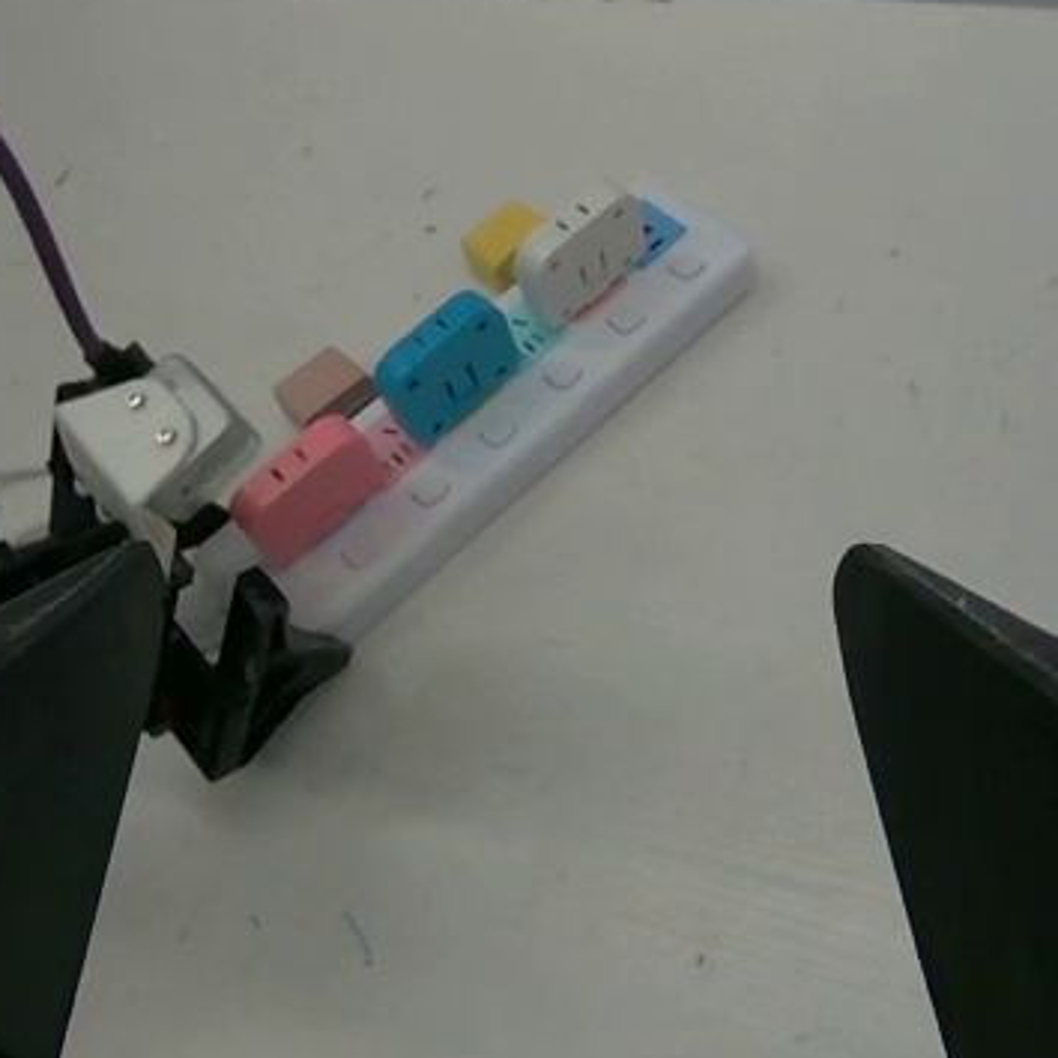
A vertical partition drawn in the image halfway between the pink plug at column 327, row 470 and the white plug at column 587, row 246 splits the picture in two. Which part holds the white plug at column 587, row 246: right or left? -> right
Which of the pink plug at column 327, row 470 or the white plug at column 587, row 246 leaves more empty space between itself and the top of the image? -> the pink plug
Panning a tight window horizontally from the yellow cube at column 488, row 243 toward the pinkish-brown cube at column 327, row 387: is that a pan to the right or left? -> left
Is pulling the yellow cube at column 488, row 243 to the left in the photo a way to move it away from the pinkish-brown cube at column 327, row 387? -> no
If this photo were cut into a left photo and a right photo, which one, left or right, would the pink plug at column 327, row 470 mostly be missing from? -> right
